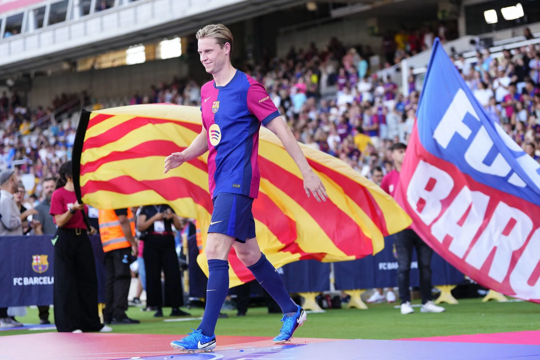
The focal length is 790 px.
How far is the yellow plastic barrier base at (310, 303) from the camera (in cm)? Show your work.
Endpoints: (298, 293), (320, 293)
Actual span ≈ 32.3 cm
Apparent span = 320 - 298 = 22 px
Distance from the camera = focal length × actual span / apparent span = 790 × 32.3 / 22 = 1159.9 cm
